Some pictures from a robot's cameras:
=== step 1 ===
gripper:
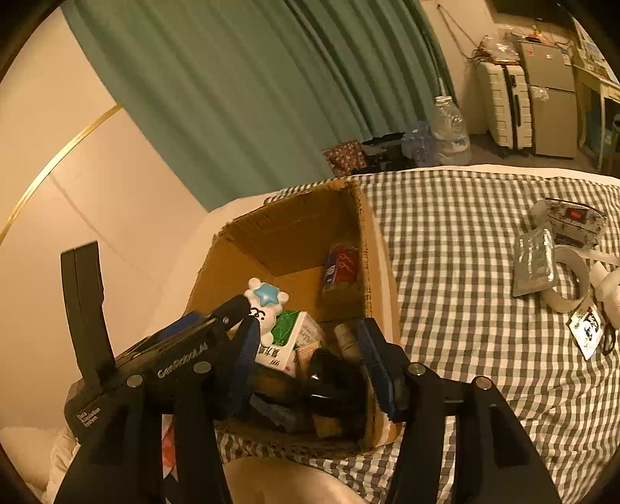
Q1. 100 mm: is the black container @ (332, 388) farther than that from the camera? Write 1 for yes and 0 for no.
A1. 1

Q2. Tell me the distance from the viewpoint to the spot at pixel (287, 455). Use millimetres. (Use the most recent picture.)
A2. About 220 mm

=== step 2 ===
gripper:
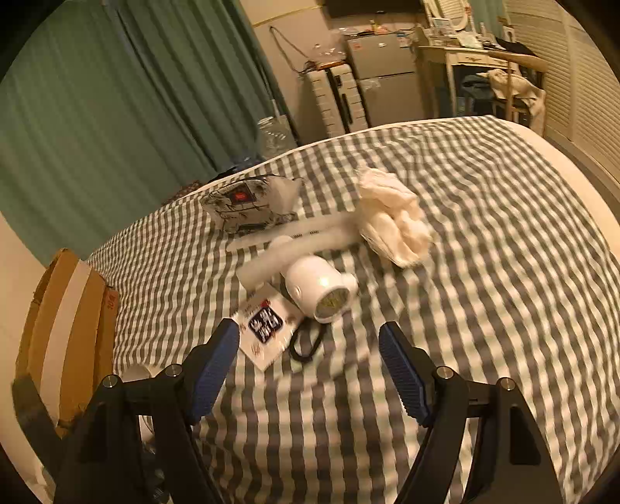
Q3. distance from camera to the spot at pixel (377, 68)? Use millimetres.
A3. About 1049 mm

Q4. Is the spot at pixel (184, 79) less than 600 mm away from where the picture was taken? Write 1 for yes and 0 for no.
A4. 0

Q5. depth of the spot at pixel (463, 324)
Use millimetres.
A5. About 150 mm

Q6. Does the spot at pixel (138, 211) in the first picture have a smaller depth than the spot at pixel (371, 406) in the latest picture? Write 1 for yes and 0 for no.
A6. 0

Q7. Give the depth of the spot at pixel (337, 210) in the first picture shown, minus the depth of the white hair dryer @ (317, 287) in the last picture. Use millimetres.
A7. 127 mm

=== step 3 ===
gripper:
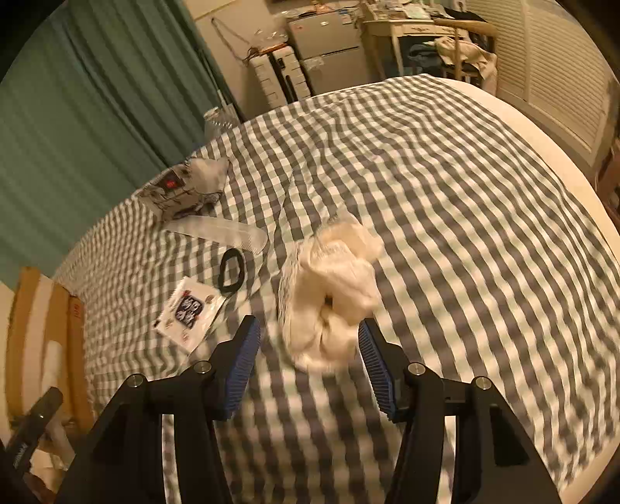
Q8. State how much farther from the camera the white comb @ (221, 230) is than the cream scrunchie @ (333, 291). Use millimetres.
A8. About 107 mm

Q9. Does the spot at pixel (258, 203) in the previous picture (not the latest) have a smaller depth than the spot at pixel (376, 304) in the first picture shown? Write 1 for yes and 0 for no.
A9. 0

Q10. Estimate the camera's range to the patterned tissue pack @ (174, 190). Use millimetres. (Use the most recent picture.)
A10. About 245 mm

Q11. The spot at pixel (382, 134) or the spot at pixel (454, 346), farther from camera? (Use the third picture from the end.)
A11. The spot at pixel (382, 134)

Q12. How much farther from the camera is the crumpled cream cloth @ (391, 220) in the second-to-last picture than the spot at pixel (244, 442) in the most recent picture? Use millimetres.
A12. 61 mm

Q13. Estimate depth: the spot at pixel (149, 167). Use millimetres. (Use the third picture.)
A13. About 1589 mm

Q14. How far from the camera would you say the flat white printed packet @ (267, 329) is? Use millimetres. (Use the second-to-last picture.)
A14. About 204 mm

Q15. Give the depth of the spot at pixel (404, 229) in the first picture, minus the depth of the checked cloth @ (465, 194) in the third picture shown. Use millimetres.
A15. 186 mm

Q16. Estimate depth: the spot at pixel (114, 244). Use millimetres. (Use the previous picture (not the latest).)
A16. About 427 mm

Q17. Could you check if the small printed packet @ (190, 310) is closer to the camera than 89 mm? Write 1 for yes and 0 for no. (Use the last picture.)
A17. 0

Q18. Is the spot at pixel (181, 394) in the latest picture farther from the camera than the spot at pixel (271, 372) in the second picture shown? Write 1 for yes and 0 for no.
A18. 0

